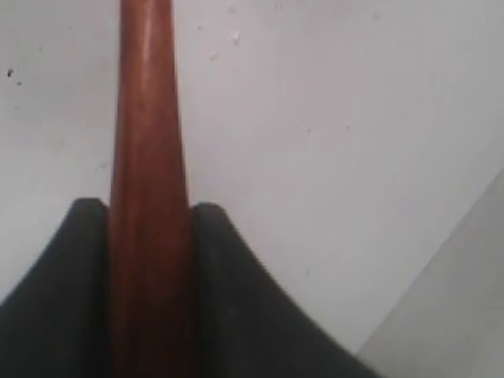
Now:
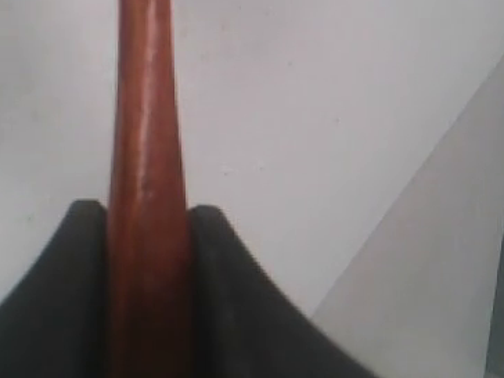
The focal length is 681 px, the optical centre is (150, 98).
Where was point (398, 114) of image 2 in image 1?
[497, 72]
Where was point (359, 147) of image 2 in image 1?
[453, 107]
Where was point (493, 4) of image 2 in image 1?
out of view
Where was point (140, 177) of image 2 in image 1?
moved
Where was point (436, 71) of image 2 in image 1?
out of view
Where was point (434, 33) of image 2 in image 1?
out of view
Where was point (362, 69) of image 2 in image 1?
[454, 23]
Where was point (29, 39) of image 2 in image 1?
out of view
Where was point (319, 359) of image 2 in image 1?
on the gripper
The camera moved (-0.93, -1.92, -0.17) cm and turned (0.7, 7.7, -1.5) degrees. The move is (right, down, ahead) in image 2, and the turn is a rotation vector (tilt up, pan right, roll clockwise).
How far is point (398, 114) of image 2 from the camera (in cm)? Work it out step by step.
In image 1: (497, 72)
Lens distortion: small
Without the rotation = (497, 72) rotated by (-0.7, -7.7, 1.5) degrees = (389, 89)
Parallax in y = 89 - 114 = -25 px
Pixels from centre = 89 - 98 = -9 px
Depth = (focal length * move down - pixels from centre * move ahead) / parallax = (681 * (-1.92) - (-9) * (-0.17)) / (-25) = (-1307.52 - 1.53) / (-25) = -1309.05 / (-25) = 52.4 cm
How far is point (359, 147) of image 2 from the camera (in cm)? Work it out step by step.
In image 1: (453, 107)
Lens distortion: small
Without the rotation = (453, 107) rotated by (-0.7, -7.7, 1.5) degrees = (349, 121)
Parallax in y = 121 - 147 = -26 px
Pixels from centre = 121 - 98 = 23 px
Depth = (focal length * move down - pixels from centre * move ahead) / parallax = (681 * (-1.92) - 23 * (-0.17)) / (-26) = (-1307.52 - (-3.91)) / (-26) = -1303.61 / (-26) = 50.1 cm
